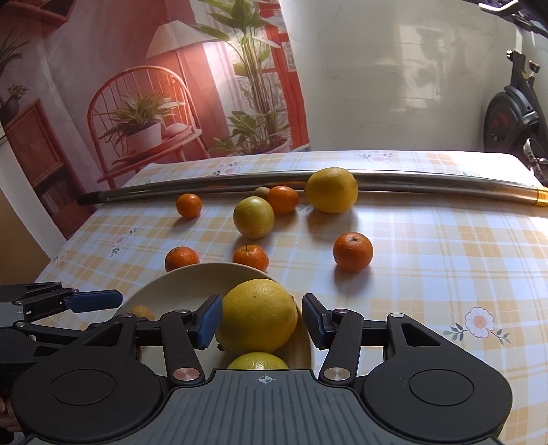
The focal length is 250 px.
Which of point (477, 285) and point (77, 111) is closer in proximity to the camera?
point (477, 285)

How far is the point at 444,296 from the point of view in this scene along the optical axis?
180mm

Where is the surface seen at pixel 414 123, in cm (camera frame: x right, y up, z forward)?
(82.5, 62.8, 110.2)

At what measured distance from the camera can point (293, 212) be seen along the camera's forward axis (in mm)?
322

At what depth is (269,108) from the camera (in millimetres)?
1014

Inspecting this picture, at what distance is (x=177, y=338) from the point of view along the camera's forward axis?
3.08 inches

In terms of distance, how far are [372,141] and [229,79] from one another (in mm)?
839

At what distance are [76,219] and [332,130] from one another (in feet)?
4.375

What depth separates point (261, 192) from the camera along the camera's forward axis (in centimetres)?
33.1

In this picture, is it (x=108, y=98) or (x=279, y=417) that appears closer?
(x=279, y=417)

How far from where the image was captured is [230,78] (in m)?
0.874

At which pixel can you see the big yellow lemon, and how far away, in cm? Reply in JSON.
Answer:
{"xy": [258, 316], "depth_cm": 14.3}

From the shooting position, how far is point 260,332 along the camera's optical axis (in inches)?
5.59

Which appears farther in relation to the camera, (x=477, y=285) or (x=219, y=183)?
(x=219, y=183)

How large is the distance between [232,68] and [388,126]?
0.865 meters

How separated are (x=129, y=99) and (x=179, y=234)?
745 millimetres

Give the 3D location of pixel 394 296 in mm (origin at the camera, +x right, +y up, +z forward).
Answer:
(115, -50, 198)

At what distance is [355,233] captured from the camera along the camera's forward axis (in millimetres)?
227
